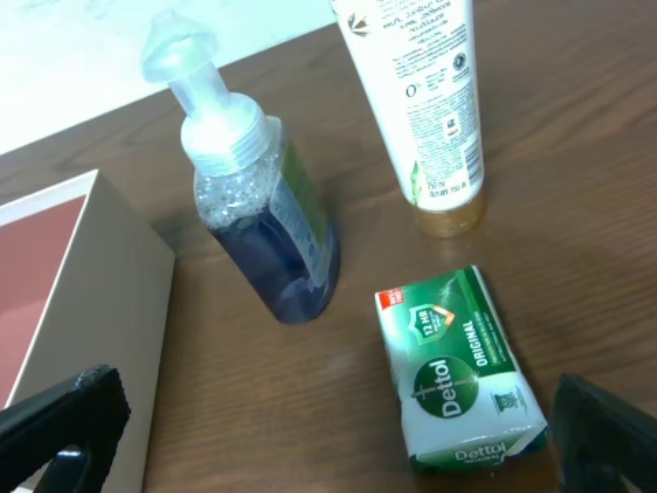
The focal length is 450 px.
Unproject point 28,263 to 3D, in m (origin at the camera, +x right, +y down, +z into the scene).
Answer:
(-0.229, 0.013, 0.337)

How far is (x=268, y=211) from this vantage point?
211mm

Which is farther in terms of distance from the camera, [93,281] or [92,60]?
[92,60]

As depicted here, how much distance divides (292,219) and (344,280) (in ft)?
0.240

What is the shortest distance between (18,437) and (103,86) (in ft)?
1.974

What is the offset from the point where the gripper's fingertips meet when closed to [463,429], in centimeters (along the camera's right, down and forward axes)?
(5.4, 4.0, 8.4)

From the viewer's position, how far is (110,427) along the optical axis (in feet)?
0.309

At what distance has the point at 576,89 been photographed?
32.7 centimetres

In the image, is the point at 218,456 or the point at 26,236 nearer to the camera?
the point at 218,456

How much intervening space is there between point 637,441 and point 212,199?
0.180 metres

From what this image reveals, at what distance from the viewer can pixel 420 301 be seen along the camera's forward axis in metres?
0.222

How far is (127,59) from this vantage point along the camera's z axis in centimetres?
53.9

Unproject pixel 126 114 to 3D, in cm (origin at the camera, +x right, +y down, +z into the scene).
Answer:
(-26.6, -17.4, 58.4)

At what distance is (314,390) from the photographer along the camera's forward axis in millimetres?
241

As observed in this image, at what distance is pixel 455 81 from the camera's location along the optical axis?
202 mm

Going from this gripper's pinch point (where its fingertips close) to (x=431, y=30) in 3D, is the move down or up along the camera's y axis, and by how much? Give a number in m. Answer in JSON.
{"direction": "up", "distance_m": 0.124}

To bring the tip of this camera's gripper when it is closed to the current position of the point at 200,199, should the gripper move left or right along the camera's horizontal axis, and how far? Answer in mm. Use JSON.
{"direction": "left", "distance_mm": 62}

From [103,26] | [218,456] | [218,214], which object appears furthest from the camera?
[103,26]

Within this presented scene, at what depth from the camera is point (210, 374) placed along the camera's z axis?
27.1 centimetres

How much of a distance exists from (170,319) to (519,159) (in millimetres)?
265

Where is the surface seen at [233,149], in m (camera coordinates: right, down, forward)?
(-0.042, -0.043, 0.196)

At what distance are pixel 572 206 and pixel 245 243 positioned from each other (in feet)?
0.632

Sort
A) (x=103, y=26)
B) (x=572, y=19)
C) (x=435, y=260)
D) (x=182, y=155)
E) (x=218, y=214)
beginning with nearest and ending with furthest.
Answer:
(x=218, y=214)
(x=435, y=260)
(x=572, y=19)
(x=182, y=155)
(x=103, y=26)

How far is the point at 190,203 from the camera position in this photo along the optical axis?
1.301ft

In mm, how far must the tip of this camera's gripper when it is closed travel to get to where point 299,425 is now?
150

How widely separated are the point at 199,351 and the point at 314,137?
213 mm

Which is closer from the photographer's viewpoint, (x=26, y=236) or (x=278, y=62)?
(x=26, y=236)
